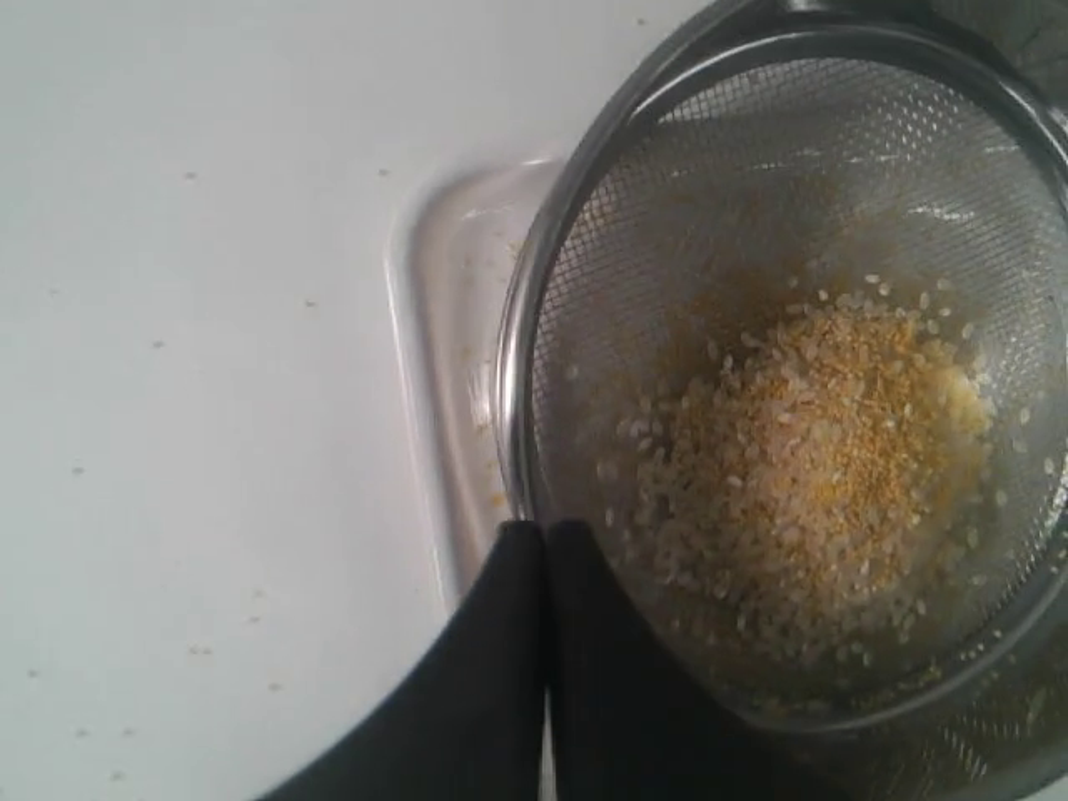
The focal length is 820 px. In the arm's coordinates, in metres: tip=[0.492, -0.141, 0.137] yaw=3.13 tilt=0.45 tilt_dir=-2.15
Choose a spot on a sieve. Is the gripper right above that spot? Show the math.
Sieve: pixel (813, 142)
Going straight down, the gripper lands at: (440, 486)
Gap right in the image ~ 0.090 m
Gap up in the image ~ 0.089 m
Image right, in the arm's axes = (cos(yaw), sin(yaw)) = (cos(3.13), sin(3.13)) = (-1.000, 0.012)
Image up, in the arm's axes = (-sin(yaw), cos(yaw)) = (-0.012, -1.000)
Move = gap right * image right + gap up * image up = 0.090 * (-1.000, 0.012) + 0.089 * (-0.012, -1.000) = (-0.091, -0.088) m
Target = tip + move = (0.492, -0.141) + (-0.091, -0.088) = (0.401, -0.229) m
Distance to move = sqrt((-0.091)**2 + (-0.088)**2) = 0.127 m
Lined up (within 0.02 m)? 0.127 >= 0.02, so no
